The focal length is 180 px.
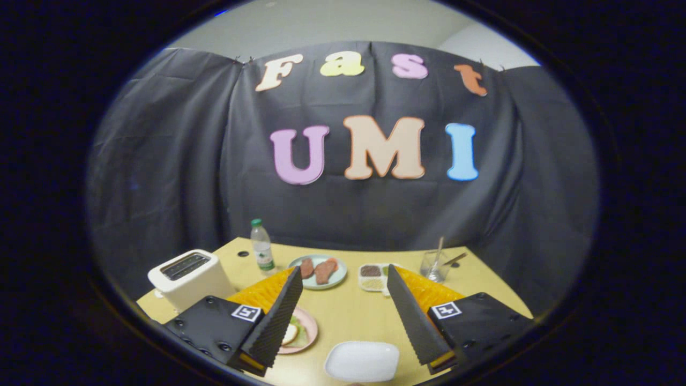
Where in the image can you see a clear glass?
[435, 266]

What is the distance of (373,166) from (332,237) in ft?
1.335

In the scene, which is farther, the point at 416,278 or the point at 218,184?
the point at 218,184

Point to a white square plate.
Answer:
[363,361]

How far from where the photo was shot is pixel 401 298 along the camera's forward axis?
0.320 ft

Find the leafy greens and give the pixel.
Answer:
(300, 338)

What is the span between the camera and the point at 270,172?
0.734 metres

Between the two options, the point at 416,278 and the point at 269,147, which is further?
the point at 269,147

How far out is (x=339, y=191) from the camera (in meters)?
0.710

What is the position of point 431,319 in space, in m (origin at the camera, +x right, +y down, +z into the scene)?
(0.042, 0.069, 0.060)

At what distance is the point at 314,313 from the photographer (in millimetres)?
354

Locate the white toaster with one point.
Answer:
(188, 277)

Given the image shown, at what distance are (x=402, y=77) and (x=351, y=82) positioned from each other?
0.694 feet

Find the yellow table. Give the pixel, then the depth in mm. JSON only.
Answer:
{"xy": [348, 313], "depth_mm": 362}

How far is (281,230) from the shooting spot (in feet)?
2.724

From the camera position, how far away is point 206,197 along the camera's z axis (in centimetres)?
68.3

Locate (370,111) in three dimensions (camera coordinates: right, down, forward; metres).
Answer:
(0.085, -0.381, 0.581)

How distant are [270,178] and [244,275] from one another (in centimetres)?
49.1

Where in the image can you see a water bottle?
[262, 247]

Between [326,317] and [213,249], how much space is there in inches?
30.37

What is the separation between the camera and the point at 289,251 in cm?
69.9

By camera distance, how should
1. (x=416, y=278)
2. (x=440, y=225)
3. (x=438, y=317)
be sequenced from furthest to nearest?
(x=440, y=225) → (x=416, y=278) → (x=438, y=317)

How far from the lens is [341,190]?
70.6 centimetres
